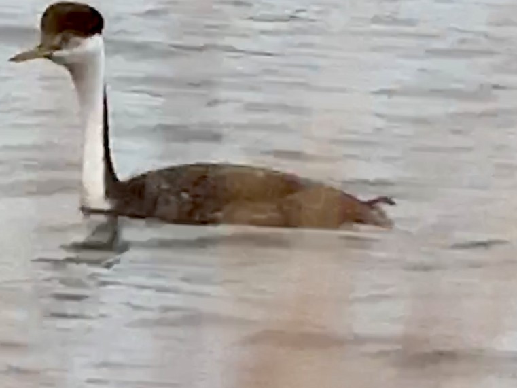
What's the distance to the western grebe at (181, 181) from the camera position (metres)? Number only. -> 3.09
